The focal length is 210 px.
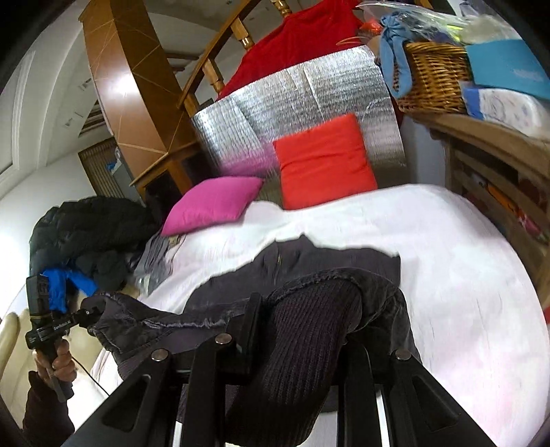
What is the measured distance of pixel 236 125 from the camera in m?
0.96

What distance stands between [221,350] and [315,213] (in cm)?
69.2

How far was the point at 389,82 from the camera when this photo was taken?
40.2 cm

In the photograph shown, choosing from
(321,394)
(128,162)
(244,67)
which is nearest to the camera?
(321,394)

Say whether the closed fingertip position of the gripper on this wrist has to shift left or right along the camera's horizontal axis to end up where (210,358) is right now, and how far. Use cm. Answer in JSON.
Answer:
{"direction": "left", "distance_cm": 2.7}

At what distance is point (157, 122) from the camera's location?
0.86m

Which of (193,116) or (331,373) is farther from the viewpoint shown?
(193,116)

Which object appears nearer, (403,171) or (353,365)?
(353,365)

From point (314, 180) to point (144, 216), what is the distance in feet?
2.69

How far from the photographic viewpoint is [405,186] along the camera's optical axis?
64.6 centimetres

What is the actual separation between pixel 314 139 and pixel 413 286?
76.0cm

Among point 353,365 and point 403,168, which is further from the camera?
point 403,168

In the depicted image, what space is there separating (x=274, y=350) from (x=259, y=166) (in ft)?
3.60

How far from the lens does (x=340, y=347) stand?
0.257ft

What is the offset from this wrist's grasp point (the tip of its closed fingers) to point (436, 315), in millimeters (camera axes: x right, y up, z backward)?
(276, -96, -142)

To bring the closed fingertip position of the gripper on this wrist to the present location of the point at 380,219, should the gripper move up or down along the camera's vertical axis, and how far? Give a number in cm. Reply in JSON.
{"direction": "up", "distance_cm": 9.4}

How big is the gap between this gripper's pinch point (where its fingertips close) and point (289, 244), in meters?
0.45

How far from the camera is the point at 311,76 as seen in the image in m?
0.73

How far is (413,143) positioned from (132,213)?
54.49 inches

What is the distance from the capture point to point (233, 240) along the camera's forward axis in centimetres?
75.5

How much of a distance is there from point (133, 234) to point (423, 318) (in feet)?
3.42

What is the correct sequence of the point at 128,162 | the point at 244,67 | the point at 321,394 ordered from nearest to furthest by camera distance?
1. the point at 321,394
2. the point at 244,67
3. the point at 128,162

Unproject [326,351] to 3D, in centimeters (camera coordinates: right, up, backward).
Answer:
(2.0, -4.5, -7.5)

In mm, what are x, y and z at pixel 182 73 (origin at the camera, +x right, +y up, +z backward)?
(-1690, 2954, -2606)

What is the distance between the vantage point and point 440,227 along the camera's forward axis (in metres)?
0.43

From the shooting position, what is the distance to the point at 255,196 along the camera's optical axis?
0.91 meters

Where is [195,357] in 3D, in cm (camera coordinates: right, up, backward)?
(-3.2, -4.6, -6.8)
